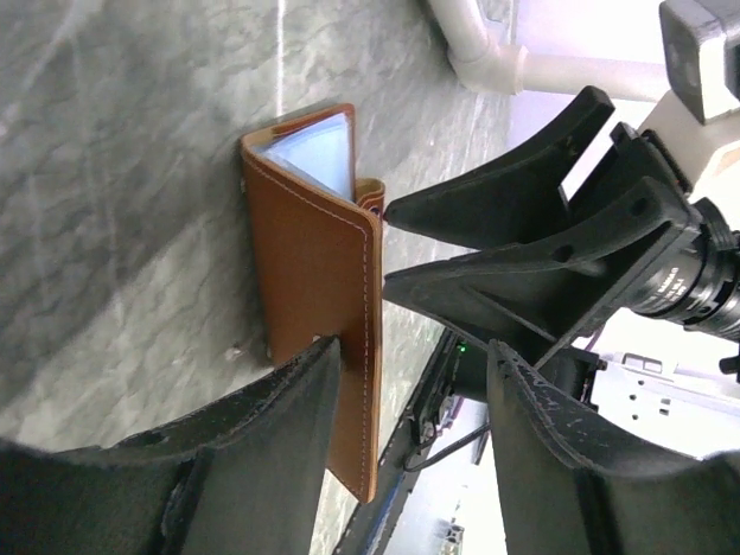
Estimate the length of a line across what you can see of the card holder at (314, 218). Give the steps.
True size ≈ 14.7 cm
Opposite edges: (304, 116), (357, 498)
Apparent size = √((357 − 304)² + (498 − 116)²) = 386 px
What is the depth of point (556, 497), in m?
0.06
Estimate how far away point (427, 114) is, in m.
0.34
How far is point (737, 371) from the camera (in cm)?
28.2
